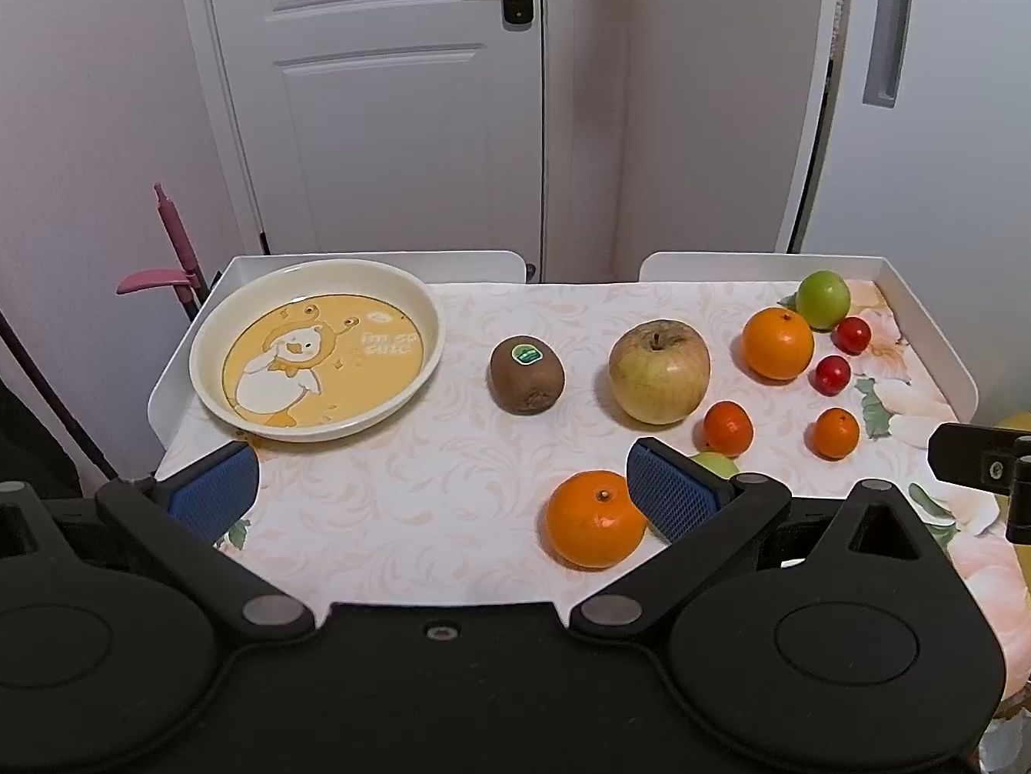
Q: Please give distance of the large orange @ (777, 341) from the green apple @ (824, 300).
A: Roughly 3.8 in.
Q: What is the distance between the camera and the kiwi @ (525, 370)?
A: Roughly 15.4 in.
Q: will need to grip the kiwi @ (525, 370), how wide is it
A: Roughly 2.1 in.
